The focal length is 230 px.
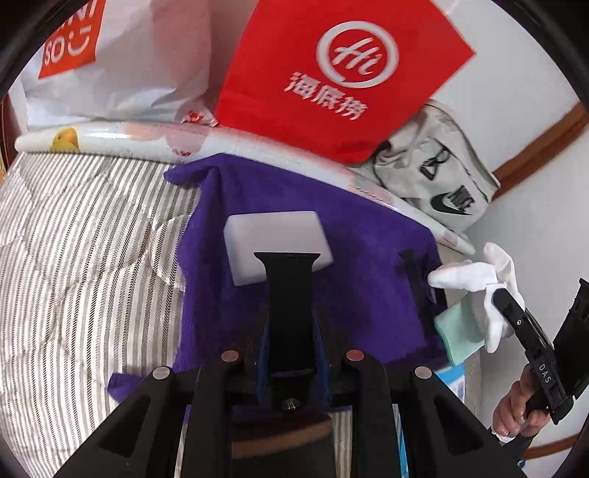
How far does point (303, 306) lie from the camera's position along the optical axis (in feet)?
0.342

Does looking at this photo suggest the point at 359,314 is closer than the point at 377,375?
No

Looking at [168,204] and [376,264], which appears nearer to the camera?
[168,204]

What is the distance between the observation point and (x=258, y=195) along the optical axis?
204 millimetres

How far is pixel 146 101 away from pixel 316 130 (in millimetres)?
201

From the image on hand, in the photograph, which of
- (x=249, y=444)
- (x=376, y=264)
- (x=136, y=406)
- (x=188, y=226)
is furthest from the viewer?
(x=376, y=264)

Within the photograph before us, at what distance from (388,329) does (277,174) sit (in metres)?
0.209

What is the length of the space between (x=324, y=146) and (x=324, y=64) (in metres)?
0.121

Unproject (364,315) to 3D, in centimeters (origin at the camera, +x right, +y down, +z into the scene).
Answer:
(8.0, 6.5, 23.0)

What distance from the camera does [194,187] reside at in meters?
0.197

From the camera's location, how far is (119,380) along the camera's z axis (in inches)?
4.29

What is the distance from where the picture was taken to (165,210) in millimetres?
177

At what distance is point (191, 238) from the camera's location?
0.146 metres

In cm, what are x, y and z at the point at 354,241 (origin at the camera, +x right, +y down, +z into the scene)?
(7.6, -1.7, 26.1)

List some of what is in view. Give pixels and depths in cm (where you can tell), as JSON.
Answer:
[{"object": "glove", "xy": [475, 276], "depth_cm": 14.9}, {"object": "white sponge block", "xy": [276, 242], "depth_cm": 17.2}, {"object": "pale green cloth", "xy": [460, 331], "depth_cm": 17.2}, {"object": "purple towel", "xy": [368, 263], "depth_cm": 26.0}, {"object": "striped quilt", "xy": [81, 257]}]

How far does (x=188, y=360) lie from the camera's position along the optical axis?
4.48 inches

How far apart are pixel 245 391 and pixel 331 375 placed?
0.030m

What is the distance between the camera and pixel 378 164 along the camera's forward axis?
1.126 ft
